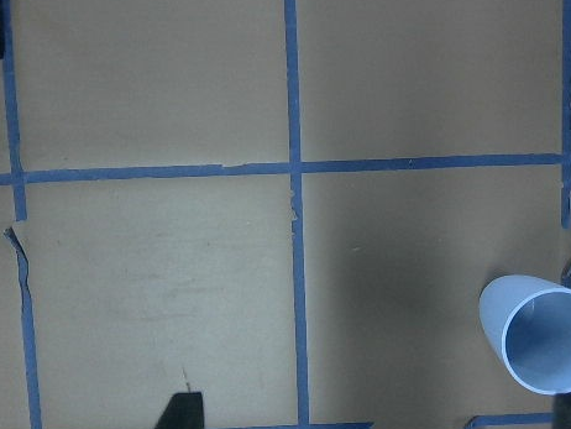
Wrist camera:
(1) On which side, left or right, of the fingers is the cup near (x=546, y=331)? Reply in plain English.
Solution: In this image, the cup near (x=546, y=331) sits on the gripper's right.
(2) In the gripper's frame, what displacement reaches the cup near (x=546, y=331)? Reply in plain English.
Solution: The fingertips will meet the cup near (x=546, y=331) after a gripper-frame move of 17.5 centimeters right, 9.1 centimeters down and 32.5 centimeters forward.
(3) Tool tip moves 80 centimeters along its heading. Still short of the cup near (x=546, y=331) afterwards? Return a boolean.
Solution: False
